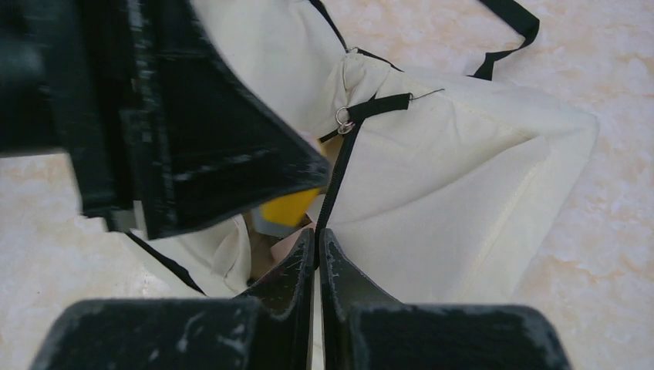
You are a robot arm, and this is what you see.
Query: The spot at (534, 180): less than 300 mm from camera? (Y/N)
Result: Y
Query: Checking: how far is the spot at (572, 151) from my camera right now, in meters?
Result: 0.251
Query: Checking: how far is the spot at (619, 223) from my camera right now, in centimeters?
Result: 36.9
